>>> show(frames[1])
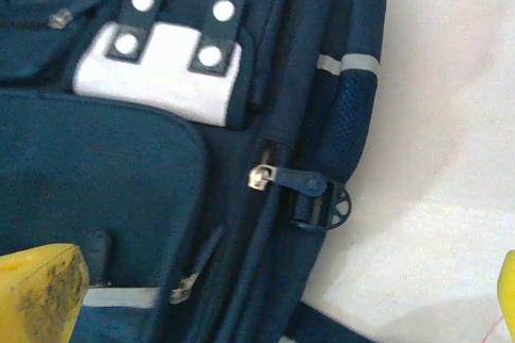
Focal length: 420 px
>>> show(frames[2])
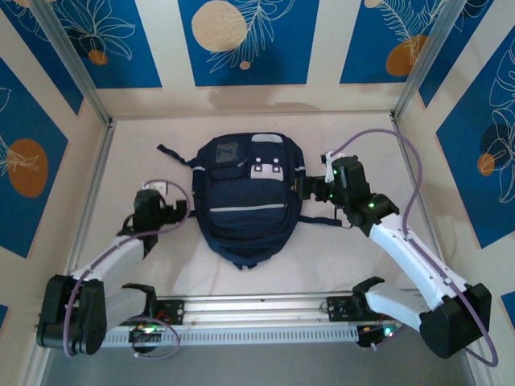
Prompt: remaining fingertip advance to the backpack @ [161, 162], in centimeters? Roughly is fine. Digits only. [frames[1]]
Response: 13

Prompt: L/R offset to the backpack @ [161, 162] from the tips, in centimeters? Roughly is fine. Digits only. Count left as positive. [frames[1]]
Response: +7

